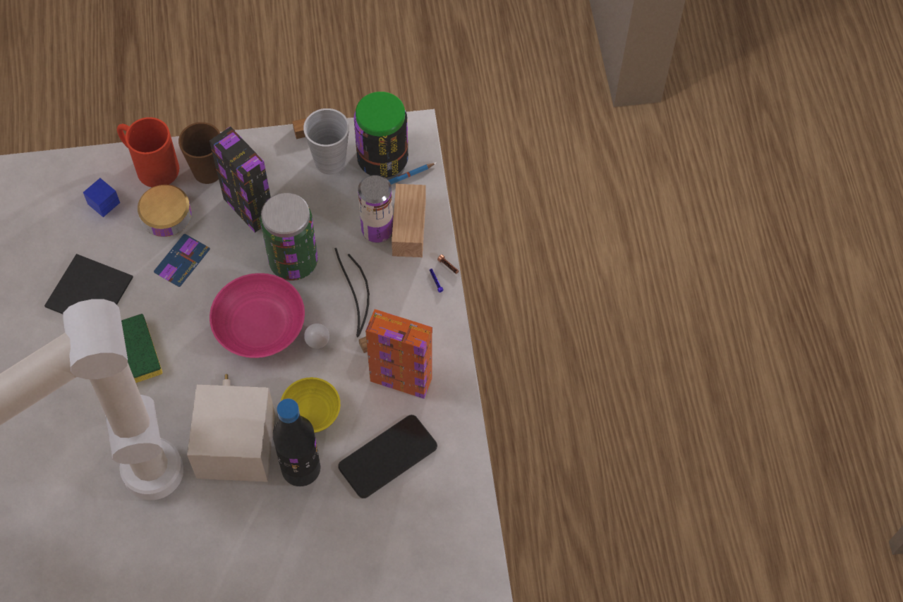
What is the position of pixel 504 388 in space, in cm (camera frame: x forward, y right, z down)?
(333.1, 11.9, 19.8)

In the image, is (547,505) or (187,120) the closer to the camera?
(547,505)

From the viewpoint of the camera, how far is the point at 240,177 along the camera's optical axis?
228.7cm

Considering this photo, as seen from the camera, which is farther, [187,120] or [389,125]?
[187,120]

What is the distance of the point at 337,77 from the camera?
3722 millimetres

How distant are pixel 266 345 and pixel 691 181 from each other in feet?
5.186

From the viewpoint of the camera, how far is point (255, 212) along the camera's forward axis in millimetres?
2380

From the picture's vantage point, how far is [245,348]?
7.616 ft

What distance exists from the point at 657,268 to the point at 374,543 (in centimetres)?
149.0

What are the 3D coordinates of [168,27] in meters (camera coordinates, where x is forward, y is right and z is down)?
(3.787, -0.732, -0.706)

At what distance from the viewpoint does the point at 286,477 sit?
87.18 inches

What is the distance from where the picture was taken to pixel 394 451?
224.6 centimetres

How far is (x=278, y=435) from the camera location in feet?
6.870

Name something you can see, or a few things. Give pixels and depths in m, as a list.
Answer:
- phone [387,456]: 2.242 m
- can [164,210]: 2.407 m

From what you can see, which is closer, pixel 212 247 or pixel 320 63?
pixel 212 247

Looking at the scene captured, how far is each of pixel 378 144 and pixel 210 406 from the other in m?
0.519

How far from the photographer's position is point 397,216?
7.847 feet

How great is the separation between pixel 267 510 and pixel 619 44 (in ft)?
5.737
